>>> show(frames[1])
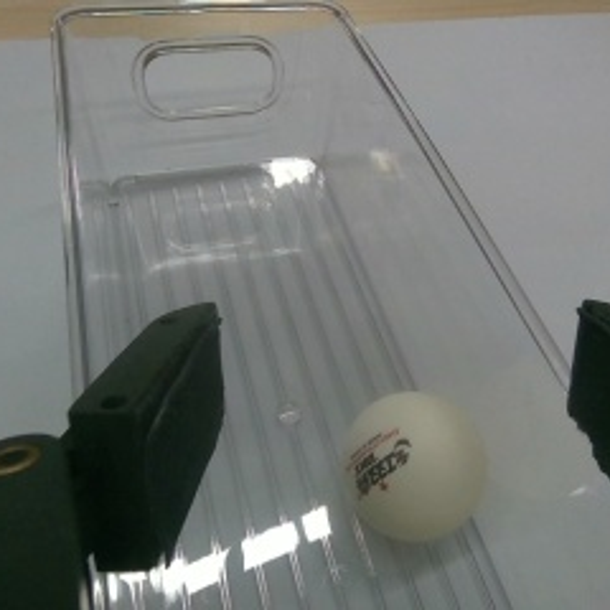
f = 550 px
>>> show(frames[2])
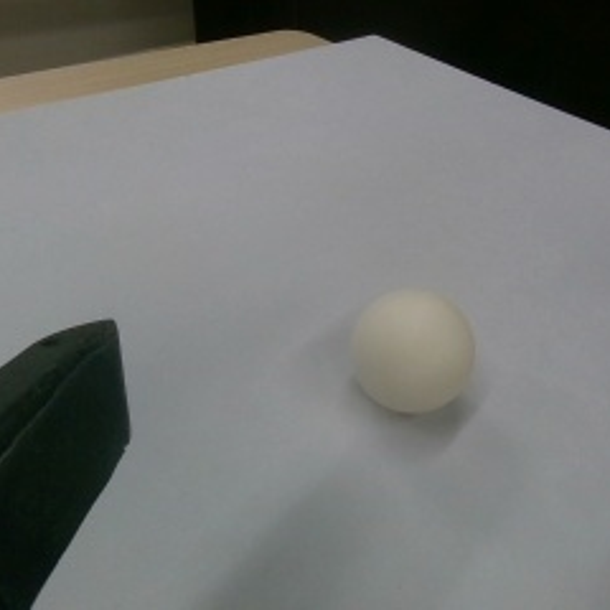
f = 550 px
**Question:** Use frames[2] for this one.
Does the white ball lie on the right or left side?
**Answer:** right

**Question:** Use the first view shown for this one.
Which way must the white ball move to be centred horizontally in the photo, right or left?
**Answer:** left

